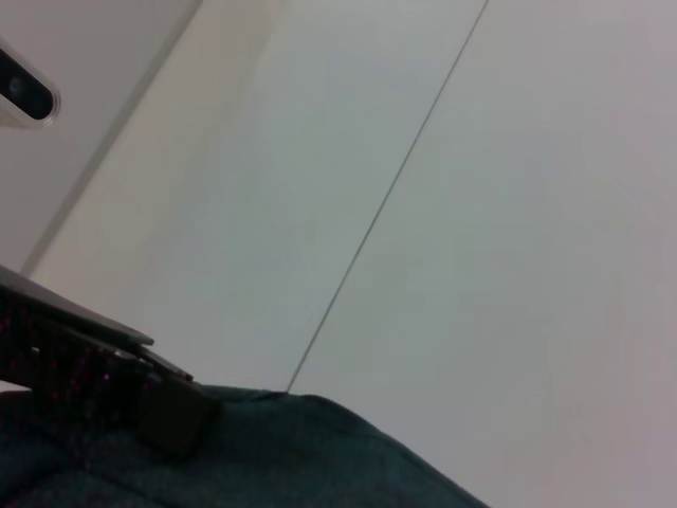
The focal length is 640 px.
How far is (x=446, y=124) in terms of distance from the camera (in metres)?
0.573

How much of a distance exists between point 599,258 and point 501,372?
0.330 ft

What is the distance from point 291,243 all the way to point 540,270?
0.862 feet

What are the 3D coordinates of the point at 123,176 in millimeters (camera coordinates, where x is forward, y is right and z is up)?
(909, -314, 113)

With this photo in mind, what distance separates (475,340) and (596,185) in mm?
139

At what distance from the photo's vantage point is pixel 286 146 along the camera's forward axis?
27.83 inches

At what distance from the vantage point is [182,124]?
871mm

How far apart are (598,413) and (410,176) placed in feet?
0.866

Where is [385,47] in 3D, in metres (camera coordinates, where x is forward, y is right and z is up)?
(0.674, 0.042, 0.219)

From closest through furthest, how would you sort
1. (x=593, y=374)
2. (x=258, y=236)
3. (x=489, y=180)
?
(x=593, y=374) → (x=489, y=180) → (x=258, y=236)

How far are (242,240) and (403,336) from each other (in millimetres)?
250

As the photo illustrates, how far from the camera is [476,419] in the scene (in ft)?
1.444

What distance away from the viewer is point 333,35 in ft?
2.437

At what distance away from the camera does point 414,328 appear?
502 millimetres

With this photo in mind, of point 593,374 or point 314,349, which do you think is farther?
point 314,349

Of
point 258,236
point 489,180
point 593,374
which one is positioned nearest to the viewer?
point 593,374

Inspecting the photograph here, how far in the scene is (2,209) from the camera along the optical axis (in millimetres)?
926

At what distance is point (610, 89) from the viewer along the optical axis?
482 millimetres

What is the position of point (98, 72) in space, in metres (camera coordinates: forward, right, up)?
(0.976, -0.373, 0.278)

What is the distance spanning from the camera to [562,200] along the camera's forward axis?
1.539 ft

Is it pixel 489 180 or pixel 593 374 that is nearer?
pixel 593 374

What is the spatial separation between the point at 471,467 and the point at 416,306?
0.132 metres

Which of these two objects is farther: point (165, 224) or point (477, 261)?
point (165, 224)
